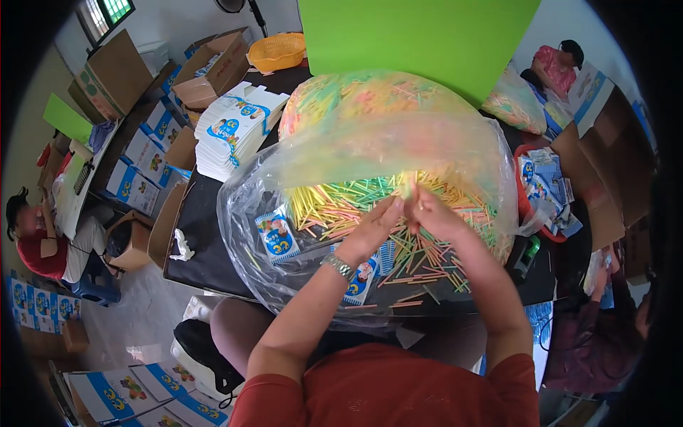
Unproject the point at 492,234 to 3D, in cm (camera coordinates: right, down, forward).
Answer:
(37.4, 3.2, 41.4)

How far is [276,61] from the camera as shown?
1.983ft

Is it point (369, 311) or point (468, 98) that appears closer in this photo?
point (369, 311)

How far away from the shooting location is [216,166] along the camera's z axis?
0.498 meters

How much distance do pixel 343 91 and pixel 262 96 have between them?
28.0cm

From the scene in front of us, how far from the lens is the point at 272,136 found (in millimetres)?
559

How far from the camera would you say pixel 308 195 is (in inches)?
18.17

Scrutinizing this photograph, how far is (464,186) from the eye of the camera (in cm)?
41.8

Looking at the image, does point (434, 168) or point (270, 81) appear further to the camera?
point (270, 81)

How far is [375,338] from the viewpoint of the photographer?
1.961 feet

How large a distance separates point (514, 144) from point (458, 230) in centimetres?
62.3

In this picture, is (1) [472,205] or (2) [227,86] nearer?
(1) [472,205]

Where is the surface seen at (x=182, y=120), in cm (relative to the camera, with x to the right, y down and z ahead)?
(-132.2, -87.4, 143.6)

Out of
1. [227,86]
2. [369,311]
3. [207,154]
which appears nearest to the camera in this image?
[369,311]

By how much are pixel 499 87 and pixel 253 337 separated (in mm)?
1043

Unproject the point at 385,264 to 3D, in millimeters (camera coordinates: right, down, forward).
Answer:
(105, 87, 421)

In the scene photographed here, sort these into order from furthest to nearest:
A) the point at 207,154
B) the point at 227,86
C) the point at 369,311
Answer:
the point at 227,86, the point at 207,154, the point at 369,311

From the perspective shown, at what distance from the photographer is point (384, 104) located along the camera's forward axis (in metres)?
0.423

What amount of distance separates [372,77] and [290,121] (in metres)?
0.226

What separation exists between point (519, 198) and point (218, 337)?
722 mm

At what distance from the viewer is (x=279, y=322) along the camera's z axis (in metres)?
0.281

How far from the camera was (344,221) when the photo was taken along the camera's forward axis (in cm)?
45.4

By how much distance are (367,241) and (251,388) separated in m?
0.262
